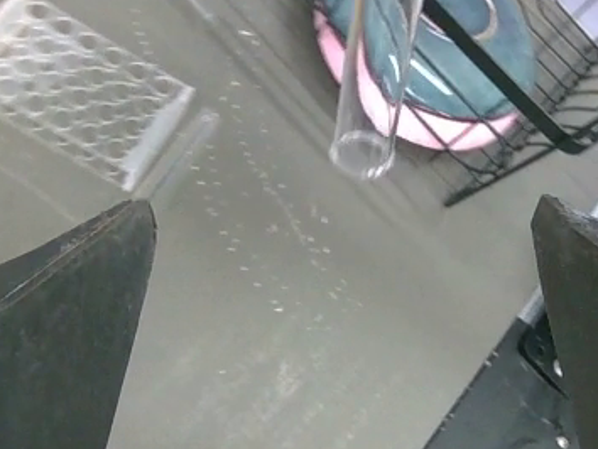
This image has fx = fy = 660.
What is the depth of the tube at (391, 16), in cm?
18.3
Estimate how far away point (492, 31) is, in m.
0.550
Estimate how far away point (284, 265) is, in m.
0.461
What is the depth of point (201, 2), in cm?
53.0
